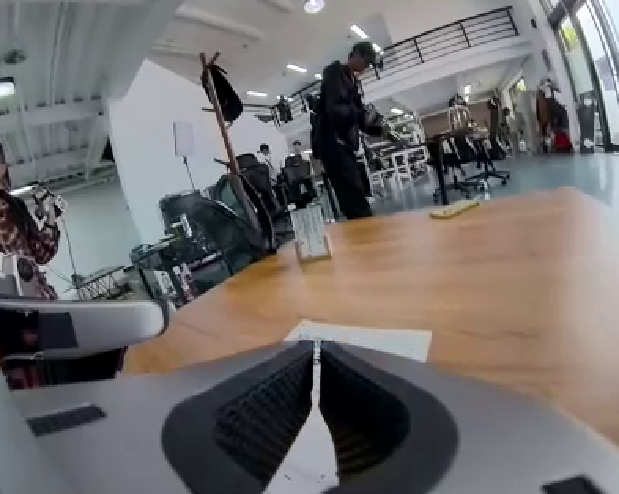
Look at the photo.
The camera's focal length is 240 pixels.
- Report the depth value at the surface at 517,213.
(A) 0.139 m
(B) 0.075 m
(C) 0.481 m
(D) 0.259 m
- C
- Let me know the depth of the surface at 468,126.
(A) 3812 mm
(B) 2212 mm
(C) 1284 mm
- C
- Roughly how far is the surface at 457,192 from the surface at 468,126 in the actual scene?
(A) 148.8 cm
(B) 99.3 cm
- A
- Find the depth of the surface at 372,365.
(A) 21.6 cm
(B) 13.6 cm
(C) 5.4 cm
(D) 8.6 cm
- D
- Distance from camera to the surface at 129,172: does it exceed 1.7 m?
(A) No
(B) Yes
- B
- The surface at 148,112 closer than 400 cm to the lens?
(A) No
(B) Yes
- B
